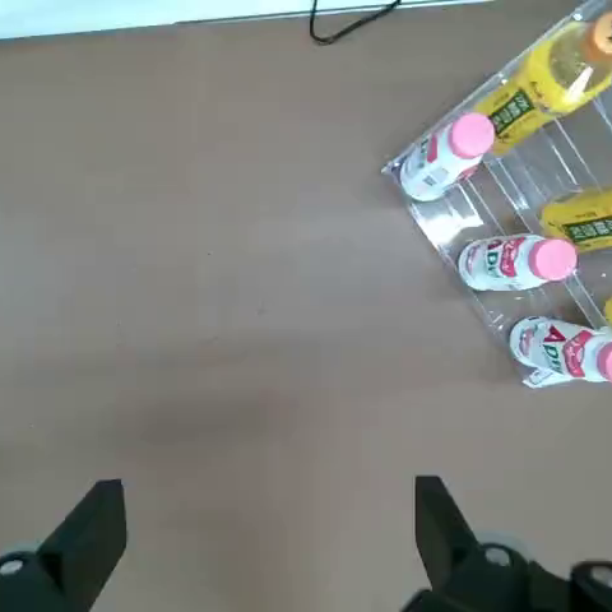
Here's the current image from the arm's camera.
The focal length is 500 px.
### Is the gripper to the right of the pink cap located at 471,133? Yes or no?
no

### For the pink cap located at 471,133 to reach the bottle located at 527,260, which vertical direction in the image does it need to move?
down

### Is the gripper positioned right of where the bottle is? Yes or no?
no

### Would moving the gripper ahead by 180 mm leave its fingertips short of the bottle? Yes or no?
yes

